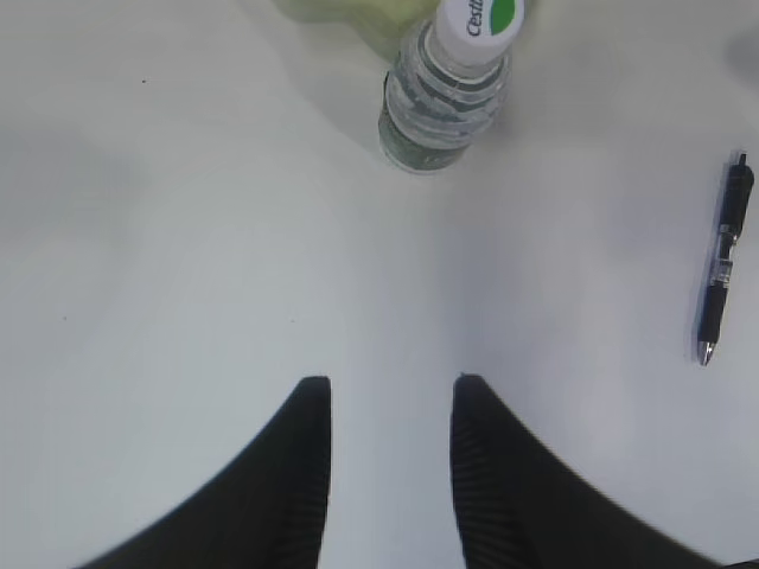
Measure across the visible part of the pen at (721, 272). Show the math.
True size ≈ 14.8 cm
Endpoints: (703, 364), (745, 155)
Size in pixels = √((745 − 703)² + (364 − 155)²) = 213 px
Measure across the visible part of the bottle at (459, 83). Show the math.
True size ≈ 5.6 cm
Endpoints: (393, 68), (505, 94)
Size in pixels = √((505 − 393)² + (94 − 68)²) = 115 px
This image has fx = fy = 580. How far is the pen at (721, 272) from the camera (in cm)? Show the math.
Distance = focal length × true size ÷ size in pixels = 580 × 14.8 ÷ 213 = 40.3 cm
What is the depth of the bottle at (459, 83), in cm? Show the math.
Distance = focal length × true size ÷ size in pixels = 580 × 5.6 ÷ 115 = 28.2 cm
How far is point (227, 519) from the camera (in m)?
0.07
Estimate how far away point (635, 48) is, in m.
0.41
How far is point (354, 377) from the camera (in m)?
0.39
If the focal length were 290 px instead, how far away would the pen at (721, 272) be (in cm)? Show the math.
Distance = focal length × true size ÷ size in pixels = 290 × 14.8 ÷ 213 = 20.2 cm
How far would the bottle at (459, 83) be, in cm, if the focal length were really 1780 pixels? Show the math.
Distance = focal length × true size ÷ size in pixels = 1780 × 5.6 ÷ 115 = 86.7 cm
